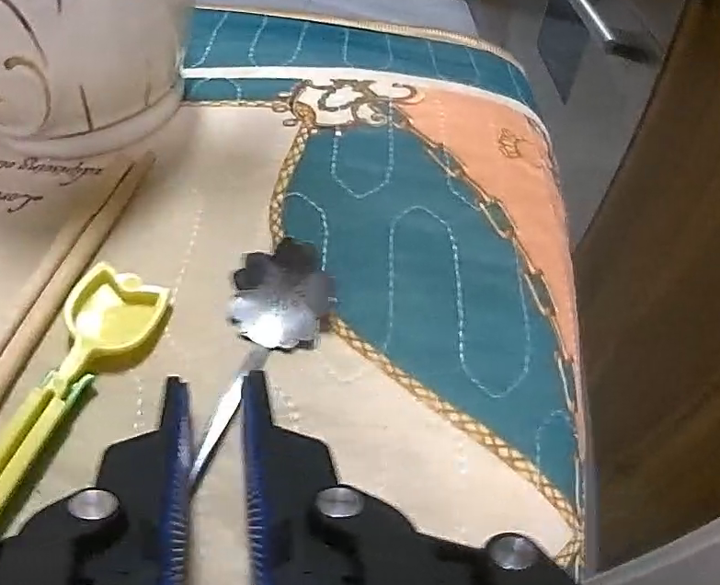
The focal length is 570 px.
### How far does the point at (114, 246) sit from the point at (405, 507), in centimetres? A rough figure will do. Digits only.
11

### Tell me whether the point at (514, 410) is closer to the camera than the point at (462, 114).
yes

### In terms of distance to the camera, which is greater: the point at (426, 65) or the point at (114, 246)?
point at (426, 65)

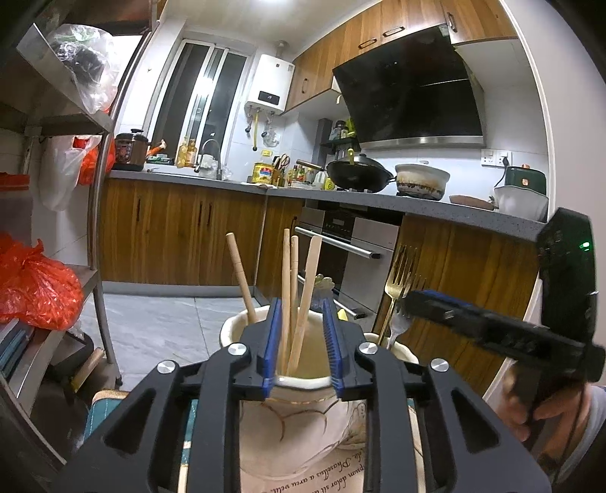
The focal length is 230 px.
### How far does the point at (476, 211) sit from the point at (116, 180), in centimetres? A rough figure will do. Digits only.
164

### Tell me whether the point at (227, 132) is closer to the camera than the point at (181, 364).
no

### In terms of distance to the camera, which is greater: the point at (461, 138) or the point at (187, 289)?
point at (187, 289)

